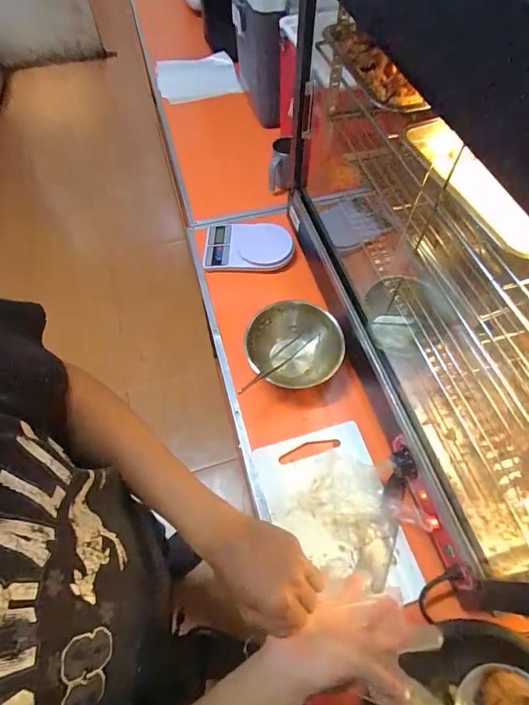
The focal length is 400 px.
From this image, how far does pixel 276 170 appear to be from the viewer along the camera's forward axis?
1.077 metres

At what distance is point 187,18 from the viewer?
6.463 feet

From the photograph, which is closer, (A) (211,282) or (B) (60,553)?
(B) (60,553)

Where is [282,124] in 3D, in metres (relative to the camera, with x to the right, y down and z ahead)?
(0.064, -0.783, 1.327)

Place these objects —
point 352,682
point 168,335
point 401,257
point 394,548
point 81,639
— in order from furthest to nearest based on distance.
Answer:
point 168,335, point 401,257, point 394,548, point 352,682, point 81,639

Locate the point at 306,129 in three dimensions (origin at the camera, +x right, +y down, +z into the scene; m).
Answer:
(0.087, -0.454, 0.783)

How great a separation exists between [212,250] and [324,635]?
819mm

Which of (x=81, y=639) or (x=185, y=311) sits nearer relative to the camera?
(x=81, y=639)

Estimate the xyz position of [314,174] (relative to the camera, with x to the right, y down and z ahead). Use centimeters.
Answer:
(13.2, -46.9, 101.5)

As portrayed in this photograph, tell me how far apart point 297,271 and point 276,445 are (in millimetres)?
428

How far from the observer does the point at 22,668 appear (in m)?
0.245

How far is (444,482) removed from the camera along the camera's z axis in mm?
606

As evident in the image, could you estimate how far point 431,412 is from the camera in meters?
0.670

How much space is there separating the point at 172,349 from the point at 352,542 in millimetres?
1217

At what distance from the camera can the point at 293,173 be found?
1.073 m

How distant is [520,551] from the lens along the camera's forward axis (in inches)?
22.38

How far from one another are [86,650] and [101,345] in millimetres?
1695

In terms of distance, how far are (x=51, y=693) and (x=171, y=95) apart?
208.3 cm

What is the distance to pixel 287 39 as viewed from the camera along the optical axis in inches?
37.95

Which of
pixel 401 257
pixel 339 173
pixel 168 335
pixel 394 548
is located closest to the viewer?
pixel 394 548

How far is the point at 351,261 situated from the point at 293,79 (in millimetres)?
580

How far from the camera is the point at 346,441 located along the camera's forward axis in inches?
29.86

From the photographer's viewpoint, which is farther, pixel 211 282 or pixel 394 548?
pixel 211 282
